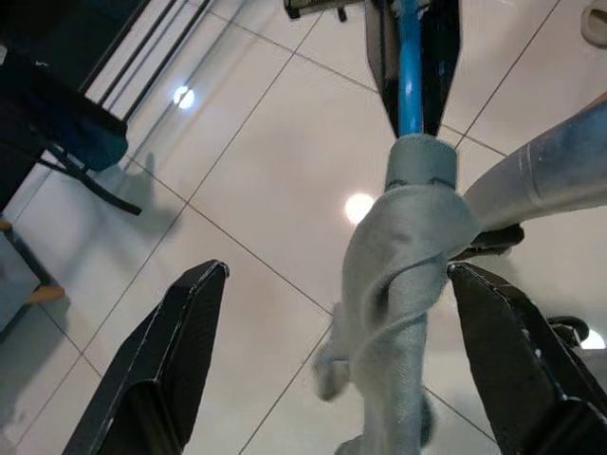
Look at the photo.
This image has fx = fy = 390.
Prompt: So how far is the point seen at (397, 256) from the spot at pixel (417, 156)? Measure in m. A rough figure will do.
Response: About 0.03 m.

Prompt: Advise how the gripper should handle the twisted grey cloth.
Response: Pinch the soft fabric gently and lift it slowly so it doesn't snag on the things around it.

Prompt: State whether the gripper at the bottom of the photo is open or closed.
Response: Open

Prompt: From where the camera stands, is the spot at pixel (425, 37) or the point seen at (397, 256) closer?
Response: The point seen at (397, 256) is closer to the camera.

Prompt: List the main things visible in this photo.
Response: Grey cloth, blue rod, black gripper fingers, tiled floor, metal tube

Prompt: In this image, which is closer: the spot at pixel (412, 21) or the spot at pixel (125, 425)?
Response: the spot at pixel (125, 425)

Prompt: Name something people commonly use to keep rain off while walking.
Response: An umbrella

